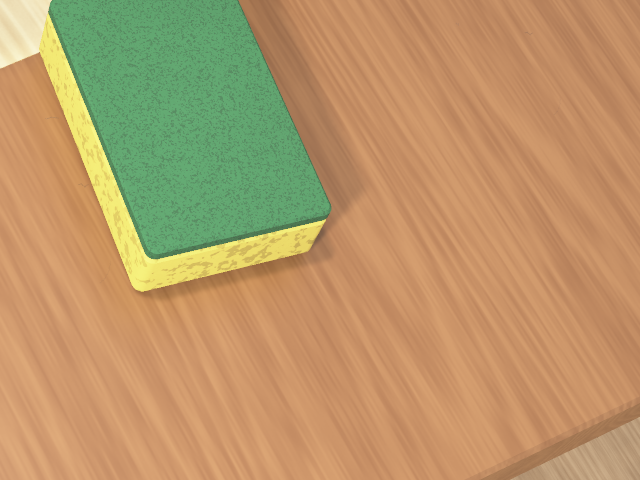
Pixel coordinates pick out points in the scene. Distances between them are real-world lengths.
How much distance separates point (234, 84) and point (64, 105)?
0.210 feet

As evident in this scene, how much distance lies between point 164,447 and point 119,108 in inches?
4.83

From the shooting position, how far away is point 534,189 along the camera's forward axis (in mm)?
719

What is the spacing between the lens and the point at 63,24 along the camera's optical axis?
2.157 feet

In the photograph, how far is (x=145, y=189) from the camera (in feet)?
2.074

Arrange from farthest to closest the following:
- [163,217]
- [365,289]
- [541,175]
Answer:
[541,175], [365,289], [163,217]

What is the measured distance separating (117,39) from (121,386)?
0.129 m

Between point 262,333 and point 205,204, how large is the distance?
5.3 centimetres

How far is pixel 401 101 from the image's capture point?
28.46 inches

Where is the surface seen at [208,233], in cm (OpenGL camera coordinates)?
(-3.9, 0.2, -63.0)

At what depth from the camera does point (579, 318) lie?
69.4cm

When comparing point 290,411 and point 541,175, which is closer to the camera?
point 290,411

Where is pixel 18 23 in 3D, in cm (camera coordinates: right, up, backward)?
(-11.5, 8.3, -69.0)

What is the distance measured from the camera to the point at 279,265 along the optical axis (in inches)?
26.34

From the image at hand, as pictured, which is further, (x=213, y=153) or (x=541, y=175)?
(x=541, y=175)

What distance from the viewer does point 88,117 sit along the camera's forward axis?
0.650 m

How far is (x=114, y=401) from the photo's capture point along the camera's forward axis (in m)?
0.624
